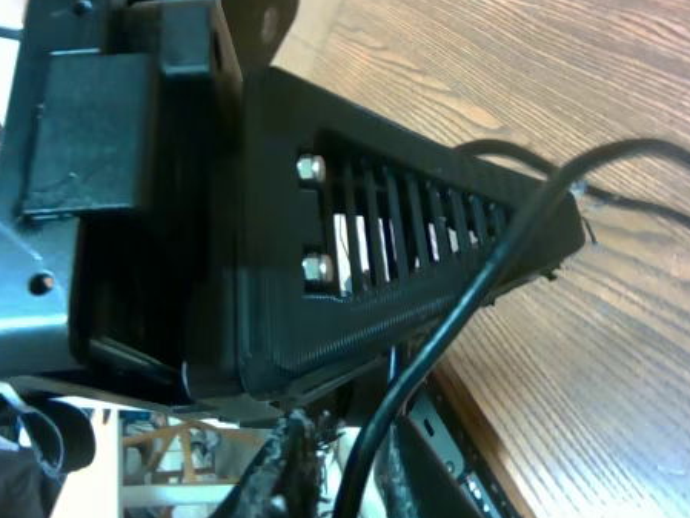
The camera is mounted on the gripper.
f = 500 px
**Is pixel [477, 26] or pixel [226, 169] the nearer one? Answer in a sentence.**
Of pixel [477, 26] and pixel [226, 169], the shallower in depth is pixel [226, 169].

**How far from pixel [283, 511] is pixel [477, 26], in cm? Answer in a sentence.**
The distance of pixel [477, 26] from pixel [283, 511] is about 52 centimetres.

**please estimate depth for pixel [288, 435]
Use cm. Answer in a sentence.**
The estimated depth of pixel [288, 435] from the camera is 8 centimetres.

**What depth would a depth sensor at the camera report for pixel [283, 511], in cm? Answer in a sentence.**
The camera sees pixel [283, 511] at a depth of 6 centimetres.

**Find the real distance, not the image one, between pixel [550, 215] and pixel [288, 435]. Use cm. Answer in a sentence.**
The Euclidean distance from pixel [550, 215] to pixel [288, 435] measures 7 centimetres.

